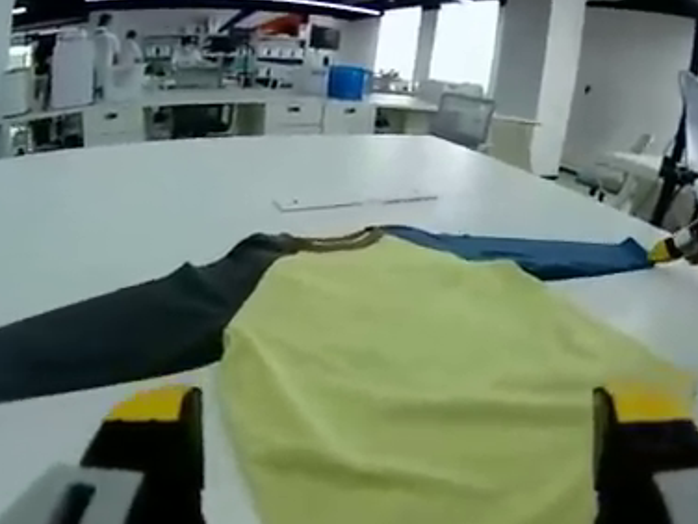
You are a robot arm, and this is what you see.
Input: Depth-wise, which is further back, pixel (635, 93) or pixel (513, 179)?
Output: pixel (635, 93)
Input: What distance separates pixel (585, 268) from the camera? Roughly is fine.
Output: 0.5 m
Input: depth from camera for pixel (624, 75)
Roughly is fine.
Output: 3.7 m
